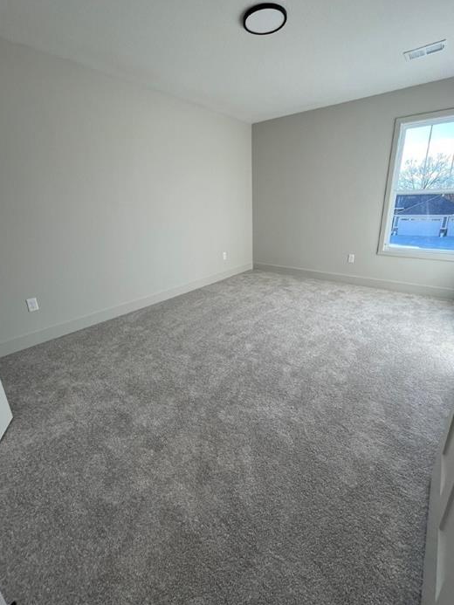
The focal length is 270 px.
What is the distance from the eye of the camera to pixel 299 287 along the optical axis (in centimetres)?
397

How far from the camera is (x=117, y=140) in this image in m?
2.79

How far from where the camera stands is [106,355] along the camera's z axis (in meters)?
2.41

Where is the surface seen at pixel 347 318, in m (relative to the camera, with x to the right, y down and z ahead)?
(1.31, 0.17, 2.96)

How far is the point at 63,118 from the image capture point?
241cm

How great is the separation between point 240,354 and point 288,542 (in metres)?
1.37

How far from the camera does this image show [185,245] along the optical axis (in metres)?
3.78

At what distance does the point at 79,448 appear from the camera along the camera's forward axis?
1.53 m

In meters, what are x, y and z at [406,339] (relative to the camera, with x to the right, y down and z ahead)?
(1.65, 0.33, 2.50)

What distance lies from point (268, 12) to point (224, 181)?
2367 millimetres

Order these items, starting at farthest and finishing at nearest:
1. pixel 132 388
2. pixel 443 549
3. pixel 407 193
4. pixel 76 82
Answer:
1. pixel 407 193
2. pixel 76 82
3. pixel 132 388
4. pixel 443 549

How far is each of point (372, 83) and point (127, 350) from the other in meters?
3.80

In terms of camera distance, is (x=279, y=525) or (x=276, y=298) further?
(x=276, y=298)

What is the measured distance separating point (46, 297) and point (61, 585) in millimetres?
2256

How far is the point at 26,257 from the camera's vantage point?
2433mm

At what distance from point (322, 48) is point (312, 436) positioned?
9.78ft

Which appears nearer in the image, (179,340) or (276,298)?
(179,340)

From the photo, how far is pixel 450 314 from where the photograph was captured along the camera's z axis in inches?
116

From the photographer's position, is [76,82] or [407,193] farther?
[407,193]

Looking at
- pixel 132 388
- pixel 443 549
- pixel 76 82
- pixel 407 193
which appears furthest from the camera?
pixel 407 193

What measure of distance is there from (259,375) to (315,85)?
318 cm

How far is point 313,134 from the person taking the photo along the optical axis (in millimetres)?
3787

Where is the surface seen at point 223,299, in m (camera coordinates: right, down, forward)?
(-0.04, -0.04, 3.60)
